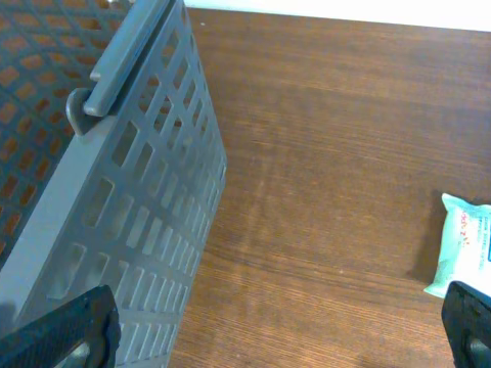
From the hand's current position, the grey plastic basket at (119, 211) is to the left.
Looking through the camera, the grey plastic basket is about 19.6 cm away.
